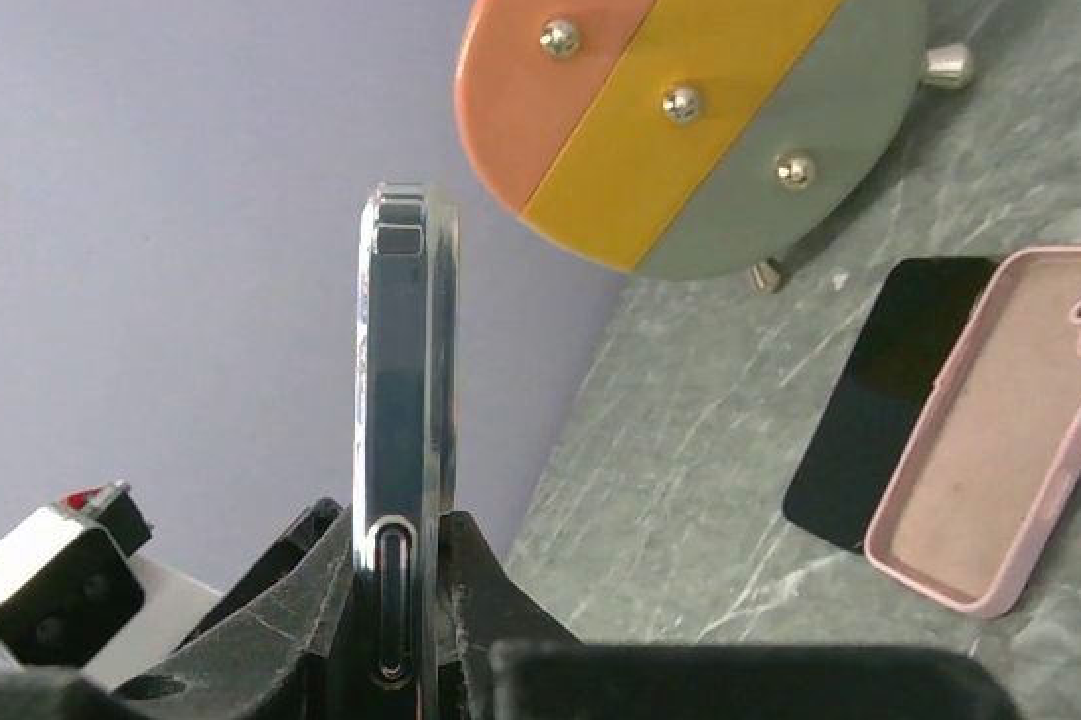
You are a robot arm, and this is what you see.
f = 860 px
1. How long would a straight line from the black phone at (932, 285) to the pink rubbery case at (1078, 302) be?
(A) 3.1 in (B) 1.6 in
A
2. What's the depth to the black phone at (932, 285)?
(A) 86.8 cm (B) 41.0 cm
B
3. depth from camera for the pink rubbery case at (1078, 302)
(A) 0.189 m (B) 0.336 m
B
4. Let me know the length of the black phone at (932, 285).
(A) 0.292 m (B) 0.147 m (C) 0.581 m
B
